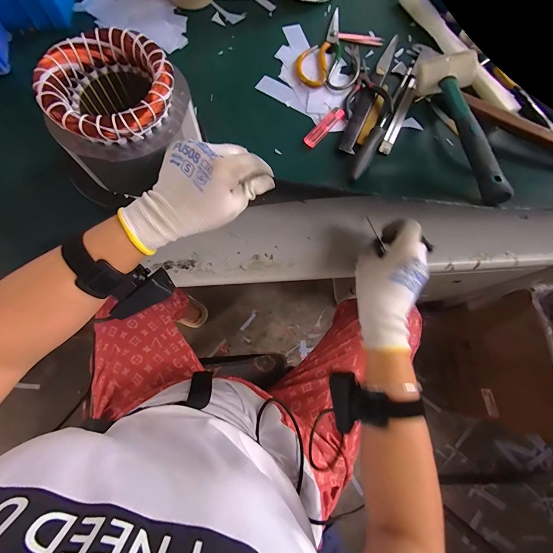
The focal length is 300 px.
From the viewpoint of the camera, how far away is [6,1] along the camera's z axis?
44.0 centimetres

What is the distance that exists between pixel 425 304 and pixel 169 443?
0.999 metres

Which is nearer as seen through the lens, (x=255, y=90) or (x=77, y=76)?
(x=77, y=76)

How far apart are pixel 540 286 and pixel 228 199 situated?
0.835 metres

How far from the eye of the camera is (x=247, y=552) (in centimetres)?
18.4

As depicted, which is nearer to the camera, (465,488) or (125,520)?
(125,520)

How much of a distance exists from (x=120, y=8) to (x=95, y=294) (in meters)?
0.532

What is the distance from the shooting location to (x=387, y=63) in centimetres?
50.4

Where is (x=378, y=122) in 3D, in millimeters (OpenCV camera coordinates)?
(159, -240, 460)

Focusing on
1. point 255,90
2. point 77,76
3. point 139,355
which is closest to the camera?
point 77,76

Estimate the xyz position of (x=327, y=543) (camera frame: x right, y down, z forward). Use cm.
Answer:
(10.3, 54.5, 60.4)

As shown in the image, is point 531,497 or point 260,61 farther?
point 531,497

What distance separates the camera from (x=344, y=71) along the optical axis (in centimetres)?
50.3

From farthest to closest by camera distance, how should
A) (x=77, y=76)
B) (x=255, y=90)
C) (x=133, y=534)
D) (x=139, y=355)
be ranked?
1. (x=139, y=355)
2. (x=255, y=90)
3. (x=77, y=76)
4. (x=133, y=534)

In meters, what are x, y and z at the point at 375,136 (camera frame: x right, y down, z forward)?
(0.147, -0.209, 0.441)

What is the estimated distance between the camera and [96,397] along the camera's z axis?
1.679ft

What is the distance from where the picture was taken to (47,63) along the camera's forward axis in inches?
11.50

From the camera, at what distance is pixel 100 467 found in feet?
0.713

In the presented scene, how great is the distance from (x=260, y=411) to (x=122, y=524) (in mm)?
257

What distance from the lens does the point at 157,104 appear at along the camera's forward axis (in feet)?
0.955

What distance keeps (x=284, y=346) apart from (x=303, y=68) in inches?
34.03

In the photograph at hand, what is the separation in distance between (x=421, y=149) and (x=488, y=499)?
3.979 ft

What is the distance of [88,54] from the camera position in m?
0.313
